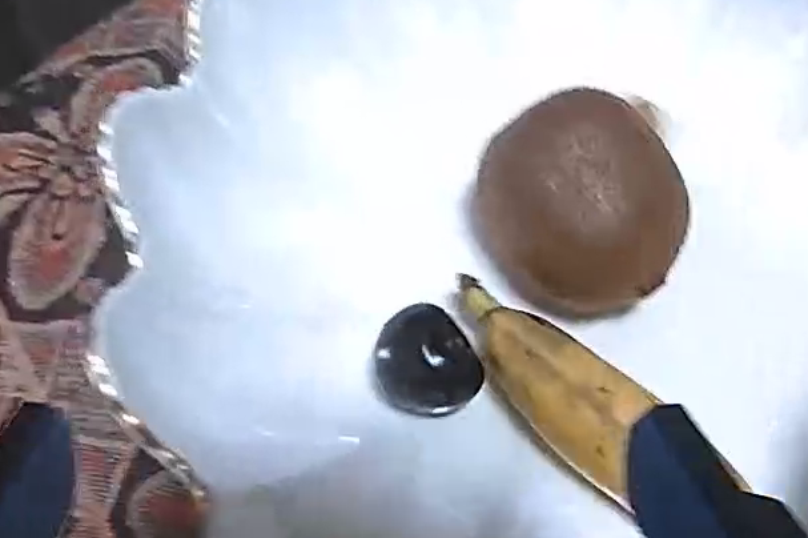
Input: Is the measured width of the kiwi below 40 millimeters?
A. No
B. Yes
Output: A. No
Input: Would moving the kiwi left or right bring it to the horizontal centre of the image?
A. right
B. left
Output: B. left
